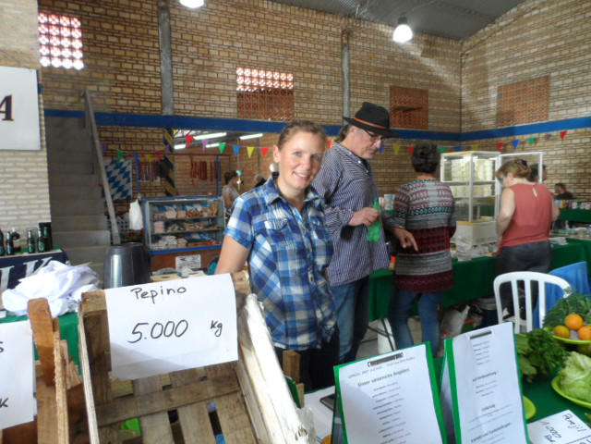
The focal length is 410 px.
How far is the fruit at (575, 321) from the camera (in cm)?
179.0
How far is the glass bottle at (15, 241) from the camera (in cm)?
433.0
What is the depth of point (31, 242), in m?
4.188
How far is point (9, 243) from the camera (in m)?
4.119
